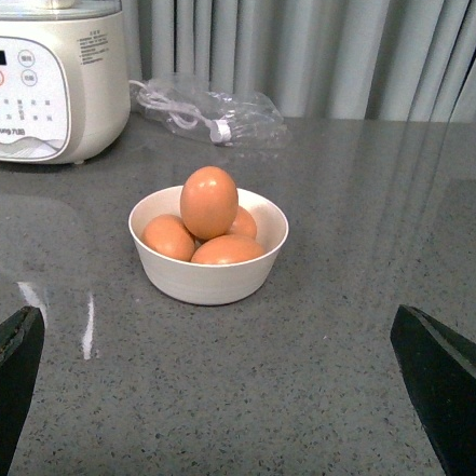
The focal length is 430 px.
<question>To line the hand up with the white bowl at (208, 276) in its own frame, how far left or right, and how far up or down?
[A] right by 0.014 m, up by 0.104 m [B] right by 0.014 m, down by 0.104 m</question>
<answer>B</answer>
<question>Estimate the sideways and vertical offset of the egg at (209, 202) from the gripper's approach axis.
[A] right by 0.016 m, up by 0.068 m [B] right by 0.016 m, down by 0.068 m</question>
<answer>B</answer>
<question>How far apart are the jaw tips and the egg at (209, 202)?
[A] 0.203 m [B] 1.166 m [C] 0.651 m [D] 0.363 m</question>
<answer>A</answer>
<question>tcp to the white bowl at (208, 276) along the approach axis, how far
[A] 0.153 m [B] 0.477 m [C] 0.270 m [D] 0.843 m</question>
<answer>A</answer>
